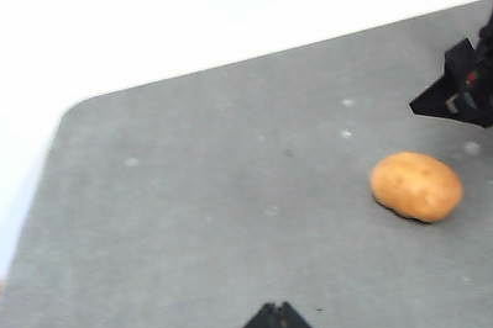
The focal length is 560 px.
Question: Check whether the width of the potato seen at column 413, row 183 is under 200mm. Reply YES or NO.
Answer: YES

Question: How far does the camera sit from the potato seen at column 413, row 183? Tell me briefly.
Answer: Estimated at 529mm.

